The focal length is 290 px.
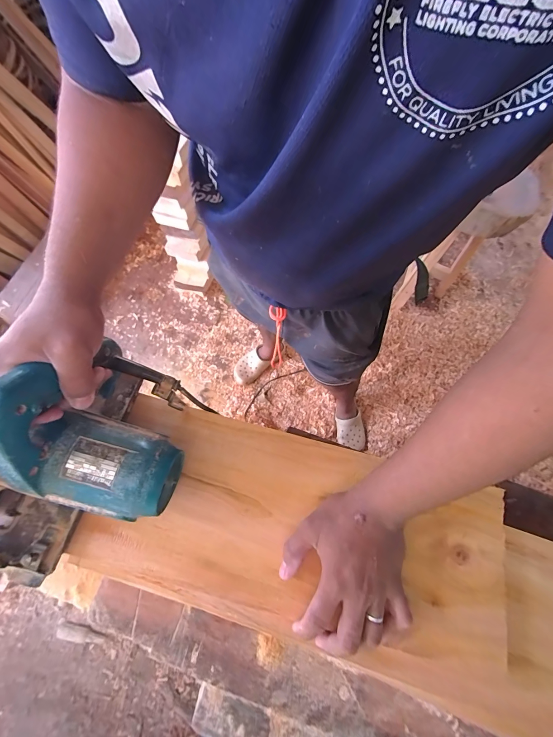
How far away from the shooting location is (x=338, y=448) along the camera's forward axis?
379 millimetres

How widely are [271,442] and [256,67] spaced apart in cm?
33.7

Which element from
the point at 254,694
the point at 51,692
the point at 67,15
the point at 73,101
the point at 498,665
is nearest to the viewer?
the point at 67,15

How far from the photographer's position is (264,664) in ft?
1.279

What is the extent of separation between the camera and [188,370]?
4.283 ft

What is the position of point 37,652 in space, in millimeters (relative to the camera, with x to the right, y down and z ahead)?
(-1120, 1334, 1380)

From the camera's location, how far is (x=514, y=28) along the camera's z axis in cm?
11.2

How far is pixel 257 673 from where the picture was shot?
0.387 meters

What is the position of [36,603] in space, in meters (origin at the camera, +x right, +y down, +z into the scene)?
(-1.166, 1.146, 1.432)

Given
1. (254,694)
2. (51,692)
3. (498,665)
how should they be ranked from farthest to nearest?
(51,692) → (254,694) → (498,665)

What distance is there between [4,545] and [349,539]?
37.5 cm

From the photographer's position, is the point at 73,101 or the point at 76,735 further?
the point at 76,735

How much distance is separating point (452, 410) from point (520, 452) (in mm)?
50

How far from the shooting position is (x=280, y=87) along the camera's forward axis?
163 millimetres

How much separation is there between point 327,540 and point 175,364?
44.83 inches

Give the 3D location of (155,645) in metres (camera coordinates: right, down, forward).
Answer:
(-0.159, 0.366, 0.388)

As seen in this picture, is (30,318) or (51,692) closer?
(30,318)

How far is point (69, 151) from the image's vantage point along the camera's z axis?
274 millimetres

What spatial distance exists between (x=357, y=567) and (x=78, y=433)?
31.2cm

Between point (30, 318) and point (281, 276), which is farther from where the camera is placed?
point (281, 276)

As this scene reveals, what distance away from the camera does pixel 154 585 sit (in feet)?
1.126

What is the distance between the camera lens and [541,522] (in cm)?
45.6

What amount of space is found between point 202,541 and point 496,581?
33.9 centimetres
